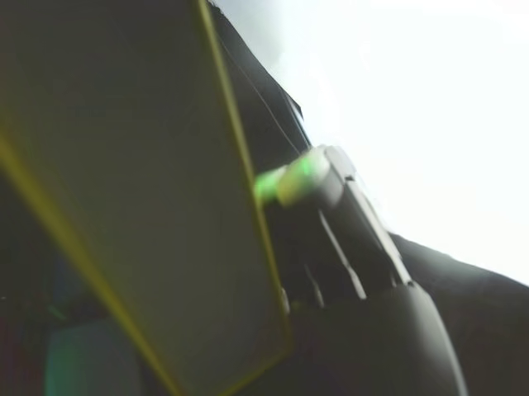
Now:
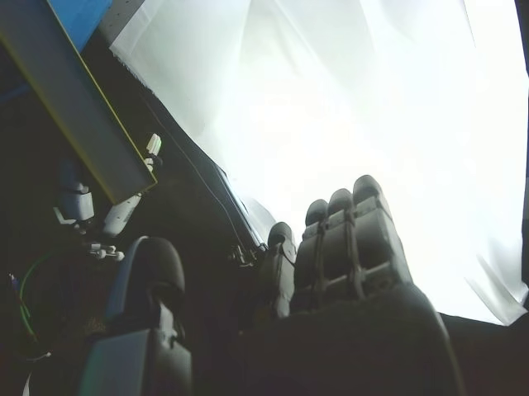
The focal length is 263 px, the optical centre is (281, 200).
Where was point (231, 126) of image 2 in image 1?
[315, 51]
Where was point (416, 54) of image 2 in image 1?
out of view
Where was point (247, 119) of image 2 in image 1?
[338, 38]
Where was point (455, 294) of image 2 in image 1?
out of view
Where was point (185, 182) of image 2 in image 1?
[256, 127]
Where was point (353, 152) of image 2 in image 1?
[505, 81]
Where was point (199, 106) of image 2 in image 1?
[273, 26]
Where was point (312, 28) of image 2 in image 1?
out of view
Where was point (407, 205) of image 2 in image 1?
out of view
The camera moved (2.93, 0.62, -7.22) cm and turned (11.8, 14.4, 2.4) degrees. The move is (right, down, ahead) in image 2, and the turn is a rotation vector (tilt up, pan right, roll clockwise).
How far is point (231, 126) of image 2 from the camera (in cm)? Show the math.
In image 1: (315, 51)
Lens distortion: small
Without the rotation = (315, 51) rotated by (-11.8, -14.4, -2.4) degrees = (244, 116)
Disparity in x = 244 - 231 = 13 px
Pixels from centre = 244 - 281 = -37 px
Depth = (focal length * move right - pixels from centre * move ahead) / disparity = (263 * 2.93 - (-37) * (-7.22)) / 13 = (770.59 - 267.14) / 13 = 503.45 / 13 = 38.7 cm
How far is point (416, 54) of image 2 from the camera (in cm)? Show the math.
In image 1: out of view, so can't triangulate
Depth by eye ≈ 23.6 cm
